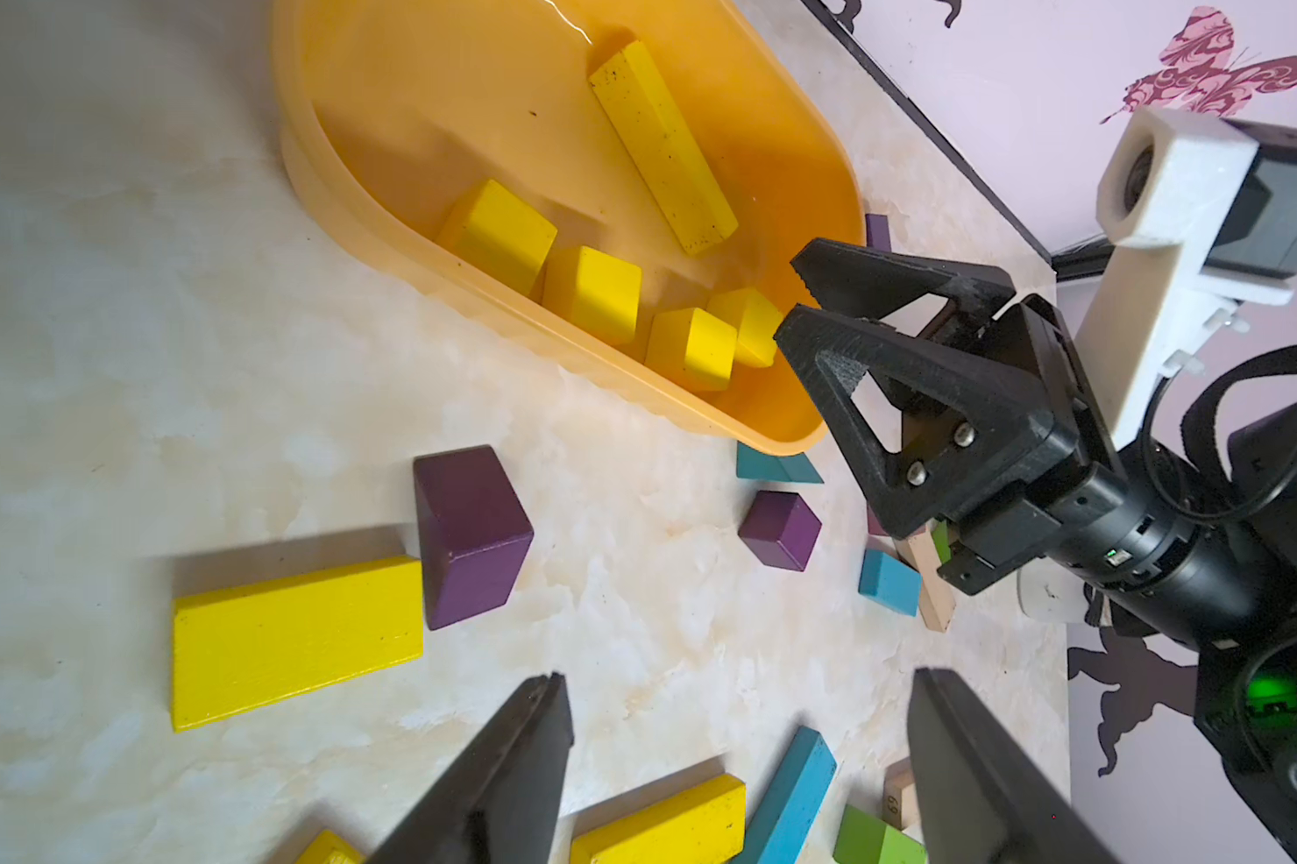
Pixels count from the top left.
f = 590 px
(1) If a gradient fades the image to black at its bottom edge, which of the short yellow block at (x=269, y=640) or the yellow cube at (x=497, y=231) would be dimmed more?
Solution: The short yellow block
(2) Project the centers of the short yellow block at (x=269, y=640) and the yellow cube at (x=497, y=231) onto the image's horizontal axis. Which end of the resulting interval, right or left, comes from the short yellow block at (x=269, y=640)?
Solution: Left
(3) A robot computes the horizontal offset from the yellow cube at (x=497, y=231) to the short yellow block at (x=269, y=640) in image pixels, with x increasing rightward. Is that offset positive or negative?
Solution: Negative
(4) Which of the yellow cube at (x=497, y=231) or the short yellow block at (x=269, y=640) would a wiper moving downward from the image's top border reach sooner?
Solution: The yellow cube
